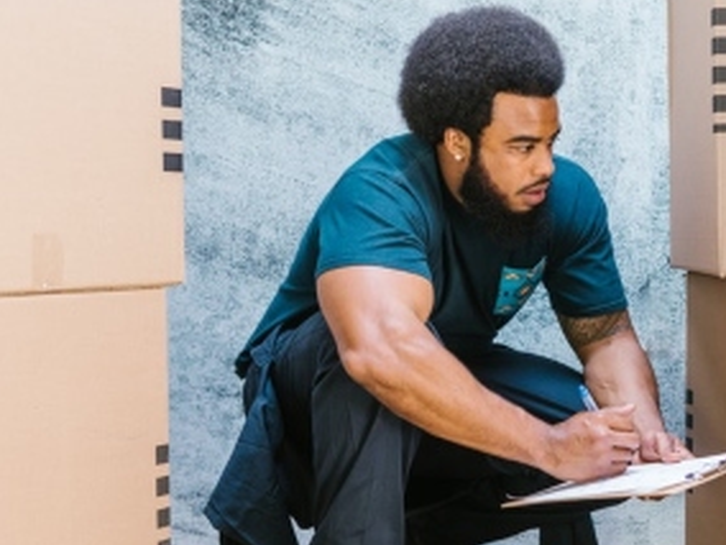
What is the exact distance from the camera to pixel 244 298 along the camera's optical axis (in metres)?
2.64

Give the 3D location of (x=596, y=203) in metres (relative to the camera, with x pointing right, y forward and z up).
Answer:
(0.34, 2.12, 0.10)

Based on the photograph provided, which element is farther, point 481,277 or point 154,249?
point 481,277

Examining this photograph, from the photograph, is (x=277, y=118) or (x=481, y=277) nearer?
(x=481, y=277)

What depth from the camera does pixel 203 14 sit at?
261 centimetres

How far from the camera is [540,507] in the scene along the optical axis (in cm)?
208

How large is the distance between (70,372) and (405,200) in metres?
0.55

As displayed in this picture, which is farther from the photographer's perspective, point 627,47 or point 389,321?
point 627,47

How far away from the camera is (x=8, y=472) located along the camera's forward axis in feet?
4.79

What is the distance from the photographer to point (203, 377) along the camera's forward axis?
105 inches

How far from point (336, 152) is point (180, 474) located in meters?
0.63

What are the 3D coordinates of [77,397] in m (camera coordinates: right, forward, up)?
(-0.28, 1.53, -0.13)

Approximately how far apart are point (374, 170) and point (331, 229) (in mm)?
106

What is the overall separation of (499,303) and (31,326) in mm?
811

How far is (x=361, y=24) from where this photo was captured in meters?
2.57

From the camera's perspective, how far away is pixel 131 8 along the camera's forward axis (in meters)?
1.59

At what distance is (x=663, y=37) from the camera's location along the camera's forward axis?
8.33 feet

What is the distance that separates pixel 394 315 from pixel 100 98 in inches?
17.5

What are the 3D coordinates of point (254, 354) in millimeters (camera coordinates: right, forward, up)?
(-150, 2110, -115)

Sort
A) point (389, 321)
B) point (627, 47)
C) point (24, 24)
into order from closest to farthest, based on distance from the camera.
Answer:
1. point (24, 24)
2. point (389, 321)
3. point (627, 47)

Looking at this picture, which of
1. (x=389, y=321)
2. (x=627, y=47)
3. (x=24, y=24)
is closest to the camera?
(x=24, y=24)

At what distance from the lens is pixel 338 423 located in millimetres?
1827

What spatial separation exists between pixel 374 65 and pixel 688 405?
2.70 ft
